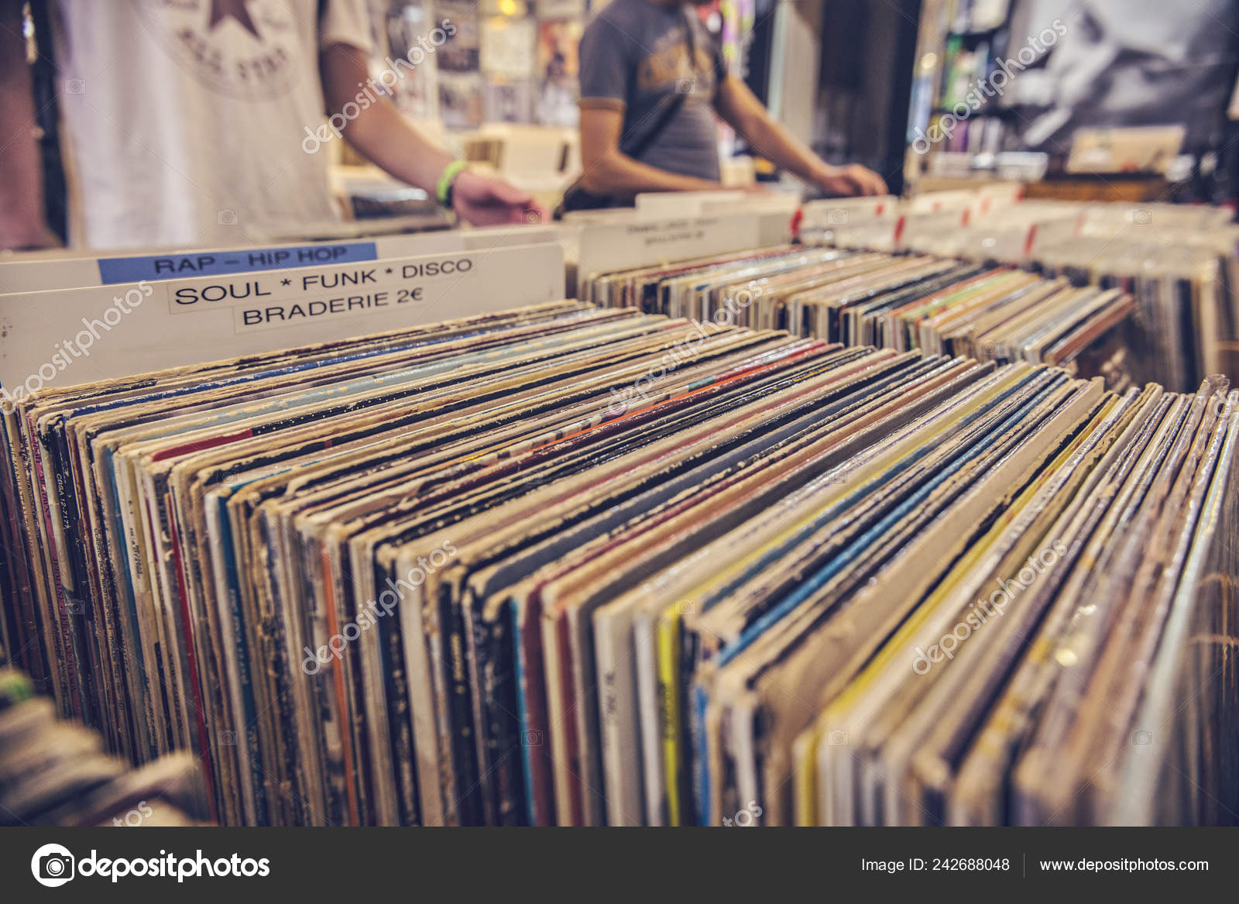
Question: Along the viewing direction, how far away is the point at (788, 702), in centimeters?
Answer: 48 centimeters

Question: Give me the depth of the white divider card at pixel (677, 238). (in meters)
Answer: 1.22 meters

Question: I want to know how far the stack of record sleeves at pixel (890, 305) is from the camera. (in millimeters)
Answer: 1039 millimeters

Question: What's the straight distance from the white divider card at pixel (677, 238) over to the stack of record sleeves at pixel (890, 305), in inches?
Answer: 13 inches

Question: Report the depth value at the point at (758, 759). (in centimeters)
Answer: 49 centimeters

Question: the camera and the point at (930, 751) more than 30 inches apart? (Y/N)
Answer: N

